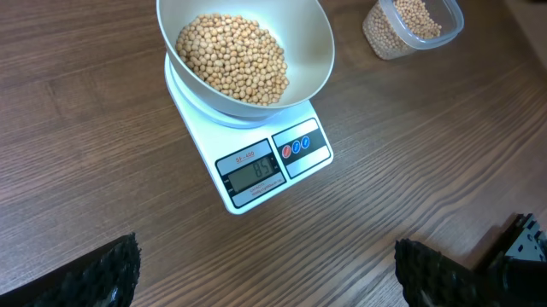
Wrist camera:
* **gripper advance needed to reach the white scale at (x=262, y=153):** 206 mm.
* **L/R of the bowl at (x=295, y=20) w.r.t. gripper:** Right.
* **the white scale lateral side relative to the gripper:** Left.
* **Image up/down needed from the gripper's centerline for the bowl:** Up.
